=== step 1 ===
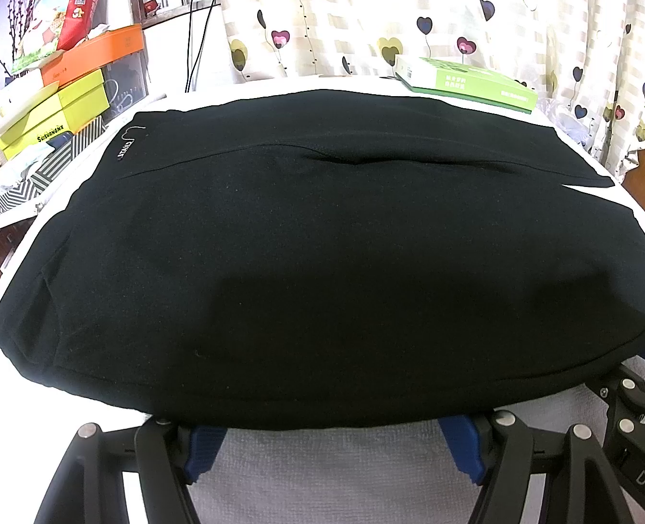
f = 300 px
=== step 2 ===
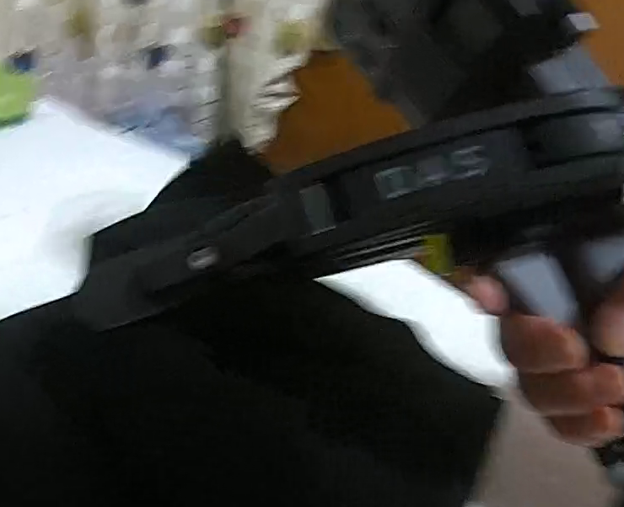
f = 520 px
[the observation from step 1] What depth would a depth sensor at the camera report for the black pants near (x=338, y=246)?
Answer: approximately 0.146 m
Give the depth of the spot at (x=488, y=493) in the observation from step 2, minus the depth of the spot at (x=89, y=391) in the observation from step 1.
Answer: 0.094 m
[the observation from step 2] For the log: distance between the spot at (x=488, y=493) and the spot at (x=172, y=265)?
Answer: approximately 0.153 m
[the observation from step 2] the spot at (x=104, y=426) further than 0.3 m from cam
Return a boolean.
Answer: false
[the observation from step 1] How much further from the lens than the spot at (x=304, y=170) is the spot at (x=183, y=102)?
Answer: approximately 0.204 m
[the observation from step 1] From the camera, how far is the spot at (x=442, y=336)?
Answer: approximately 0.110 m
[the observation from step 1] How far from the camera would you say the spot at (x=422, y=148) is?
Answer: approximately 0.210 m
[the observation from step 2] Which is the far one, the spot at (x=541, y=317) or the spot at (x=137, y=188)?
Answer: the spot at (x=137, y=188)
